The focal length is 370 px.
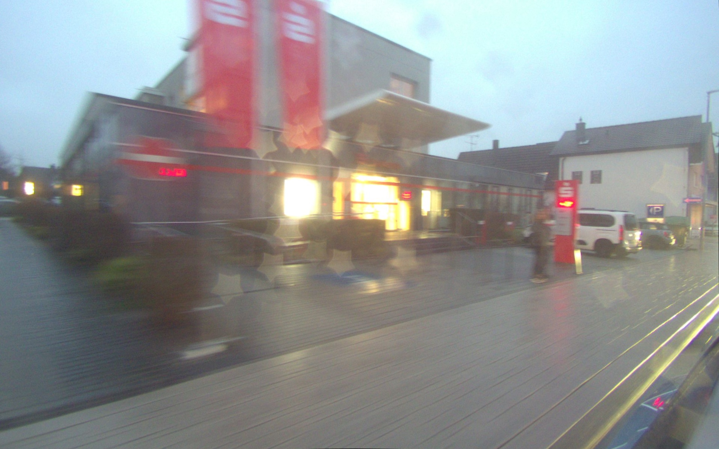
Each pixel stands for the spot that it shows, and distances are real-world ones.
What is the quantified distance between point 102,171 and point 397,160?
42.6 feet

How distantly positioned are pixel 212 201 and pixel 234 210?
2.44 ft

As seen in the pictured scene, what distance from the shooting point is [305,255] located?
10258mm

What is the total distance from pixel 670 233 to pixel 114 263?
24366mm

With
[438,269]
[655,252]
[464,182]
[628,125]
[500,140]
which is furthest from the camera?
[500,140]

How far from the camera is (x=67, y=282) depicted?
22.4 feet

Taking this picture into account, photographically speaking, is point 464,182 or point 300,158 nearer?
point 300,158

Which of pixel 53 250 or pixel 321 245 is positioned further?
pixel 53 250

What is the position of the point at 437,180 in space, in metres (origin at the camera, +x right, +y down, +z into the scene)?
(4.19, -1.93, 18.86)

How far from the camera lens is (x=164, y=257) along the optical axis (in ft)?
13.7

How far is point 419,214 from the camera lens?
58.1ft

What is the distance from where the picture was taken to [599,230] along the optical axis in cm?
1462

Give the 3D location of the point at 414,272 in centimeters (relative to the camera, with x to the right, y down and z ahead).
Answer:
(140, 117, 866)

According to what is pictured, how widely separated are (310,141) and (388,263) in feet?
12.7

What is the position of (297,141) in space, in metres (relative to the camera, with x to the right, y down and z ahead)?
(-1.52, -2.03, 9.98)

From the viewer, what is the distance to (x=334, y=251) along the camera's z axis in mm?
11429

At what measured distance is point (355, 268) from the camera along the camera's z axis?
8955mm

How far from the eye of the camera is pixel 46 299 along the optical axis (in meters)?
5.67

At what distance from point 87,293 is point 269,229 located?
4046 mm

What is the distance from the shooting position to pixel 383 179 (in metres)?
19.7

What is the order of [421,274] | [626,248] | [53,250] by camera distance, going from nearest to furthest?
[421,274], [53,250], [626,248]

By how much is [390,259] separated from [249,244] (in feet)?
13.6

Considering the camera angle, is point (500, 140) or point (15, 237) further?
point (500, 140)
